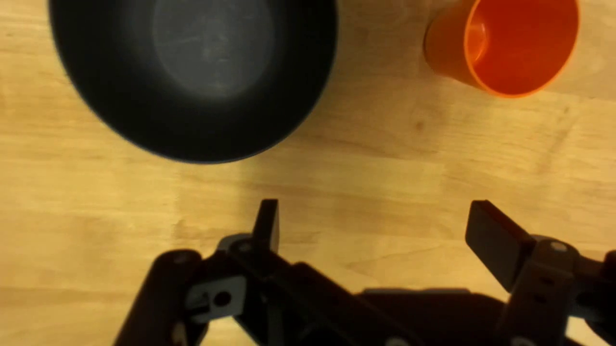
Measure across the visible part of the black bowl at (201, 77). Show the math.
Real size ≈ 15.8 cm
Edges: (71, 81), (327, 81)
Size in the image = 327 - 71 = 256 px
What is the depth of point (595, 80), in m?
0.322
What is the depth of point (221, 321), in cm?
35.7
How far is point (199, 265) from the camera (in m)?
0.105
